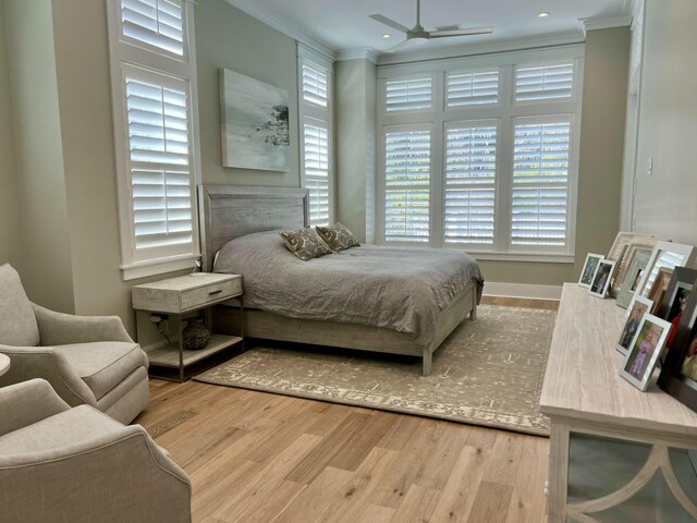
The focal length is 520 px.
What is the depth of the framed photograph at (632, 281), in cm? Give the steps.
Edge pixels: (645, 246), (620, 307)
True span ≈ 29.7 cm
Span in pixels = √((645 - 620)² + (307 - 246)²) = 66 px
Depth = focal length · true span / span in pixels = 520 · 29.7 / 66 = 234.0 cm
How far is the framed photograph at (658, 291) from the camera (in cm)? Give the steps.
Edge pixels: (670, 268), (652, 313)
True span ≈ 15.9 cm
Span in pixels = √((670 - 652)² + (313 - 268)²) = 48 px
Depth = focal length · true span / span in pixels = 520 · 15.9 / 48 = 172.2 cm
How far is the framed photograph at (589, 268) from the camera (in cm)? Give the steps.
Edge pixels: (596, 253), (584, 286)
True span ≈ 20.3 cm
Span in pixels = √((596 - 584)² + (286 - 253)²) = 35 px
Depth = focal length · true span / span in pixels = 520 · 20.3 / 35 = 301.6 cm
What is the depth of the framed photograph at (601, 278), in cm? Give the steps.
Edge pixels: (610, 260), (596, 296)
True span ≈ 20.2 cm
Span in pixels = √((610 - 596)² + (296 - 260)²) = 39 px
Depth = focal length · true span / span in pixels = 520 · 20.2 / 39 = 269.3 cm
